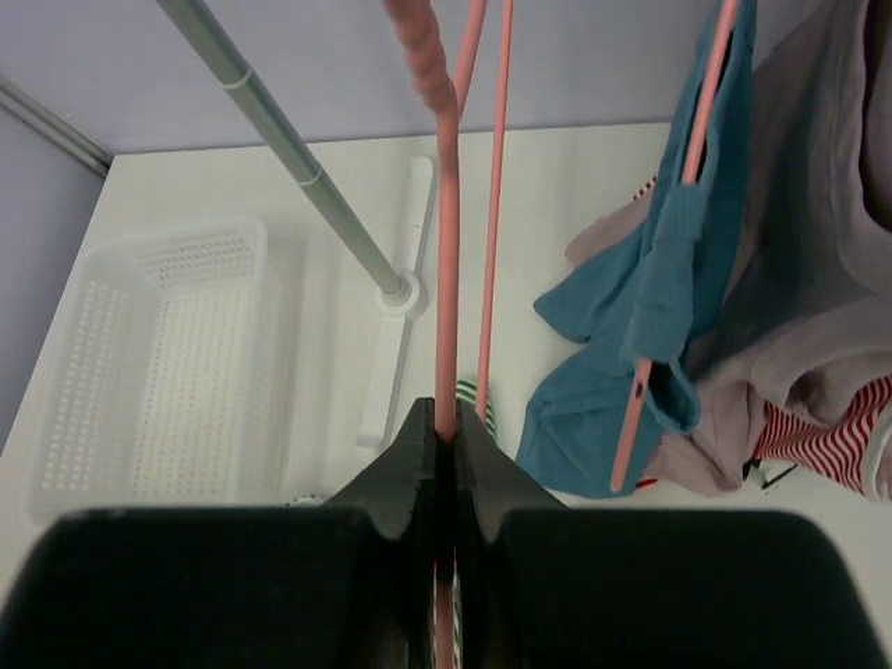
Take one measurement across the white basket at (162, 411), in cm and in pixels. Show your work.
Real size ≈ 25.9 cm
Opposite edges: (50, 379), (286, 356)
Apparent size = √((286 − 50)² + (379 − 356)²) = 237 px
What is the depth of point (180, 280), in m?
0.711
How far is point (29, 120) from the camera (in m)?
0.768
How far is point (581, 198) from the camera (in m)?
0.631
